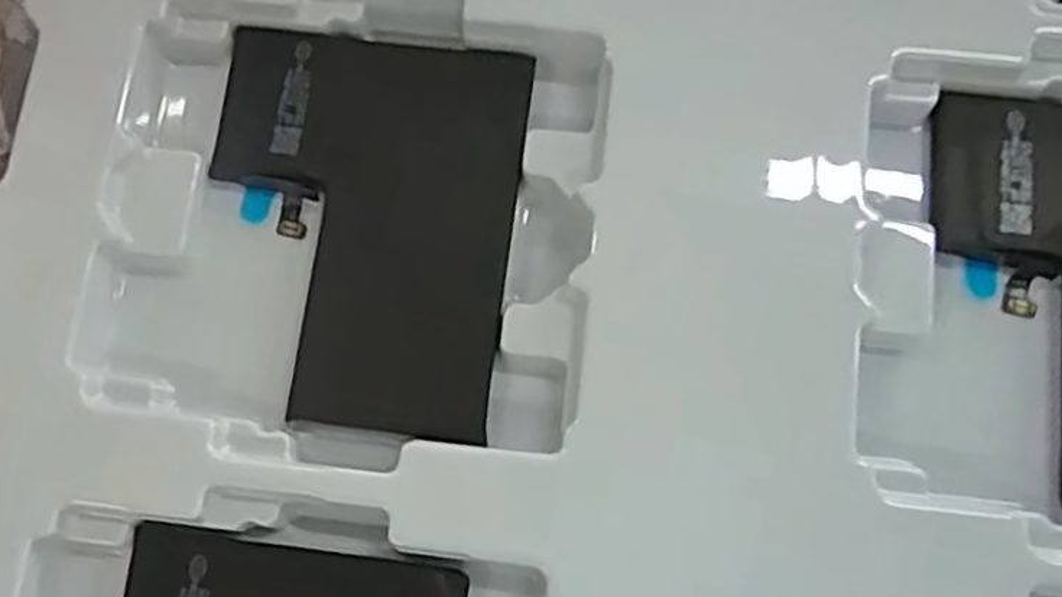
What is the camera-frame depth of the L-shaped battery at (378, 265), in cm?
17.6
